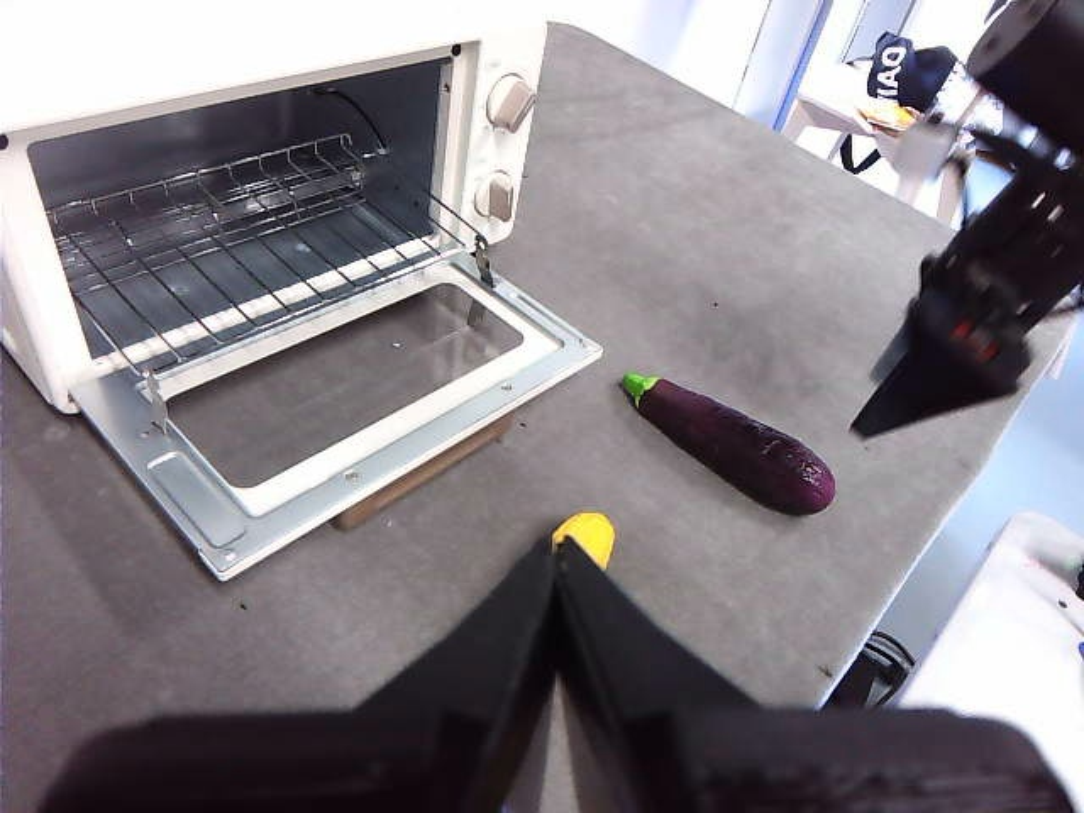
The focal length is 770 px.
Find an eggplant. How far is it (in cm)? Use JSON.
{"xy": [763, 461], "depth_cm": 51.6}
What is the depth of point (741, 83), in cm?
169.2
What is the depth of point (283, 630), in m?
0.411
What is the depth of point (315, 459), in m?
0.429
